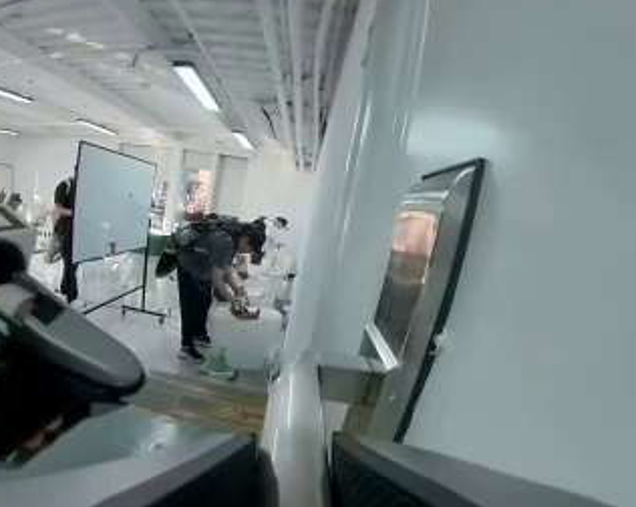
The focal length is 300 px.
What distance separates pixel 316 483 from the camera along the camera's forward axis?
3.19 inches

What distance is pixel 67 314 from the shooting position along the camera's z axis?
0.15 m

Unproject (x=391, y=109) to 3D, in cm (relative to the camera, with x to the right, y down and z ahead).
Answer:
(7.3, -14.2, 28.9)

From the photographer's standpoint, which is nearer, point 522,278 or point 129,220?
point 522,278

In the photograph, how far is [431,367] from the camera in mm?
128

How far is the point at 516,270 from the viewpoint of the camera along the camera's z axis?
0.294 feet

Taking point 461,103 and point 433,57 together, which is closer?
point 461,103

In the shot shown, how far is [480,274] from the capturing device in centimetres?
11.1

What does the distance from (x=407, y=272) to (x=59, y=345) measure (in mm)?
201

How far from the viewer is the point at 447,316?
12.8 cm

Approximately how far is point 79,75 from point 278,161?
277.0 cm

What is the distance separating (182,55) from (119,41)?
582 mm

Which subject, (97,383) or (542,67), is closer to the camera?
(542,67)

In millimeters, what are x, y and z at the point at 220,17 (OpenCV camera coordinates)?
(-673, -1743, 1900)

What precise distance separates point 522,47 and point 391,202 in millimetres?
154

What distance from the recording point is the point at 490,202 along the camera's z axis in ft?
0.38

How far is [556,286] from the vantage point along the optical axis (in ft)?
0.23

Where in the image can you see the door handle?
(298, 387)
